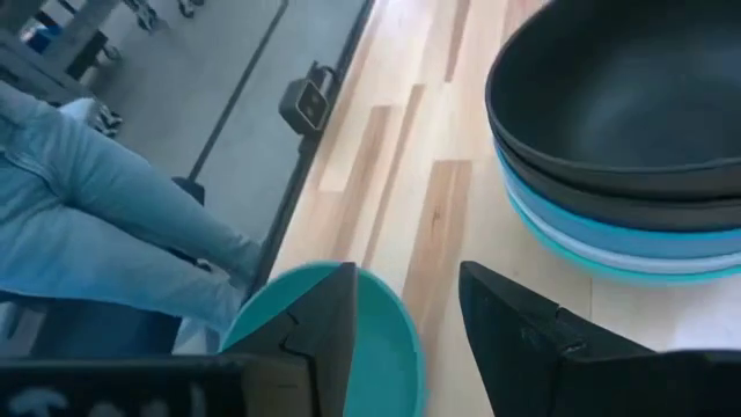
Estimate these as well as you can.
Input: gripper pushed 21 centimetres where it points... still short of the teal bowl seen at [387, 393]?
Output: no
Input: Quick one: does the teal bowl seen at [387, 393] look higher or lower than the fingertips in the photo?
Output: lower
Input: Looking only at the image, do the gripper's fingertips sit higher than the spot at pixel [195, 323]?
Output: yes
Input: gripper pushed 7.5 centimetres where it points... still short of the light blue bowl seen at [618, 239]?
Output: no
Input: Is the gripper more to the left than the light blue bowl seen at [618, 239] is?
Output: yes
